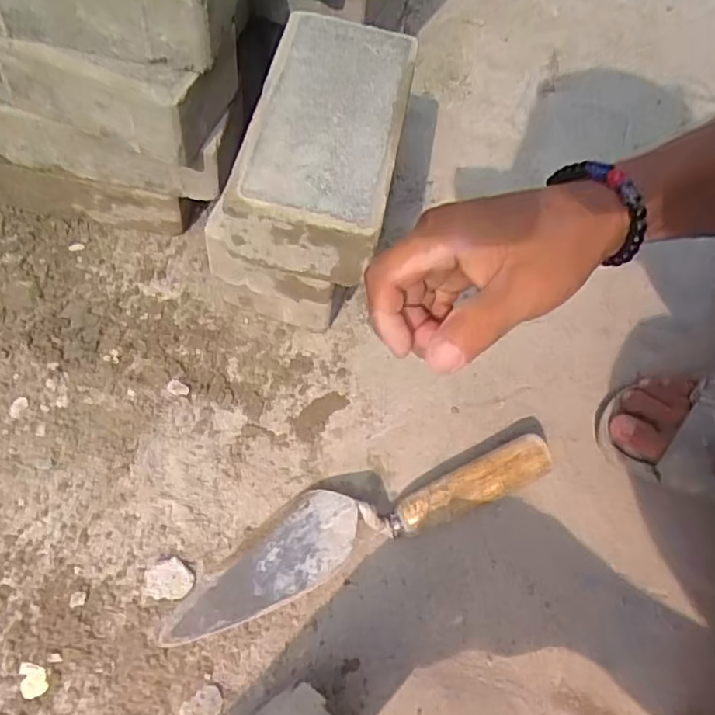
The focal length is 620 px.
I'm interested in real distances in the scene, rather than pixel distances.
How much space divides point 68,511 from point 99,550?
0.041 m

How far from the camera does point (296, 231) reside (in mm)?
399

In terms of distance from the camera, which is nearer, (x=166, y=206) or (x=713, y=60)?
(x=166, y=206)

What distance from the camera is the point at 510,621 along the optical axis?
17.83 inches

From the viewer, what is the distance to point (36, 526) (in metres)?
0.462

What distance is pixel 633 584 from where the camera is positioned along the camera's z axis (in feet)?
1.535

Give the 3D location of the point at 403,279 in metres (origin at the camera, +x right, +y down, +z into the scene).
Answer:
(0.021, -0.036, 0.287)

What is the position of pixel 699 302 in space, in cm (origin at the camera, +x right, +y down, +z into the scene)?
(32.7, -5.3, 59.6)

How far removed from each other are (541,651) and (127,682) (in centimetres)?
28.6

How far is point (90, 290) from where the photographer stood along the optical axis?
55.2 cm

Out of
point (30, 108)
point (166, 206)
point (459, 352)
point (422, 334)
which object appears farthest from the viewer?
point (166, 206)

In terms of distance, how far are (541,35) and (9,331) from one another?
0.712 meters

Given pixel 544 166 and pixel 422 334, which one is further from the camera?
pixel 544 166

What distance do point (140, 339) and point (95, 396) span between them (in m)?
0.061

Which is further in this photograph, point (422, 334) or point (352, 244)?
point (352, 244)

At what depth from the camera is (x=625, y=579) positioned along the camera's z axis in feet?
1.539

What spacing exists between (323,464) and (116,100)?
31.2 cm

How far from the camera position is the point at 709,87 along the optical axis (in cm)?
77.5

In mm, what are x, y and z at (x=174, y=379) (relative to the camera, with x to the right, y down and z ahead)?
(-155, 18, 522)

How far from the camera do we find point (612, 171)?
0.295 meters

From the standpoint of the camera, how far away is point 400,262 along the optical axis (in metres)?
0.283

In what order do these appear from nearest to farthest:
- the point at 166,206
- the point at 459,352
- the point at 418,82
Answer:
1. the point at 459,352
2. the point at 166,206
3. the point at 418,82

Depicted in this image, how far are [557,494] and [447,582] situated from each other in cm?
11.5
